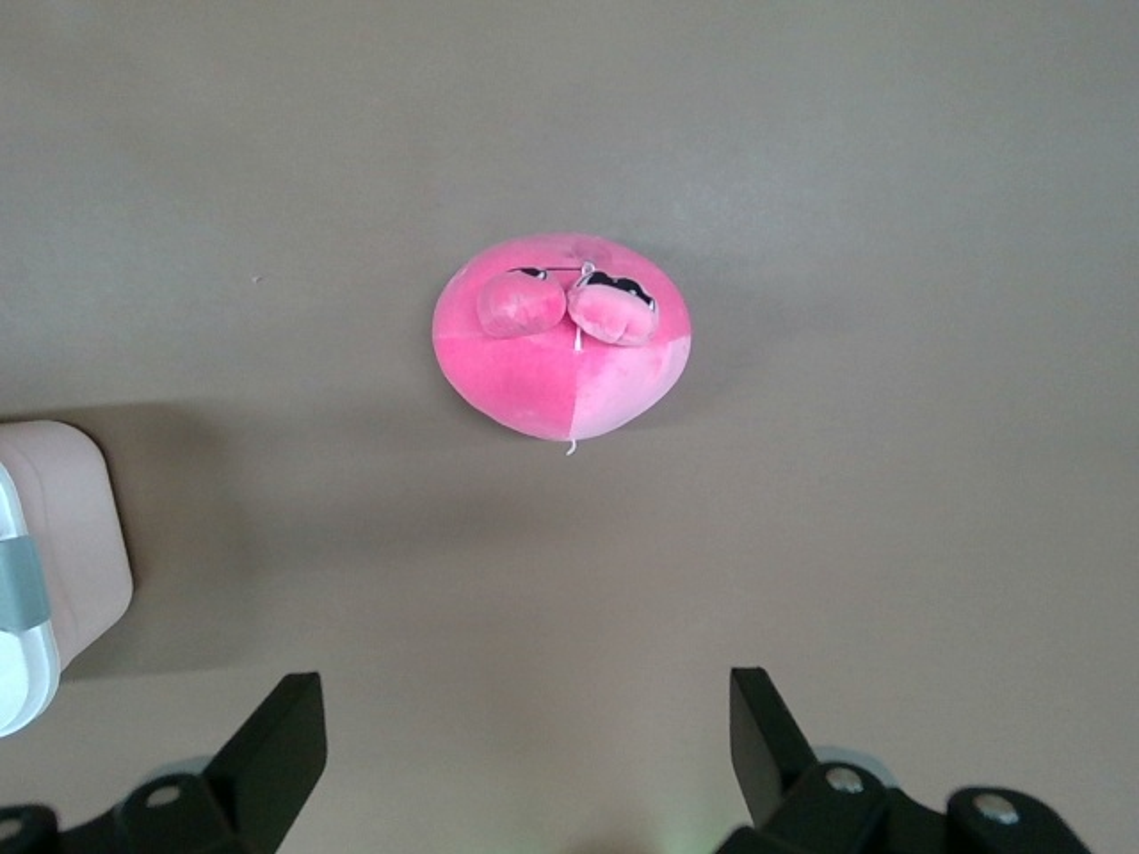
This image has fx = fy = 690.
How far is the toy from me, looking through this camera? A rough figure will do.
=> 44 cm
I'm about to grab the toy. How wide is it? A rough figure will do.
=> 16 cm
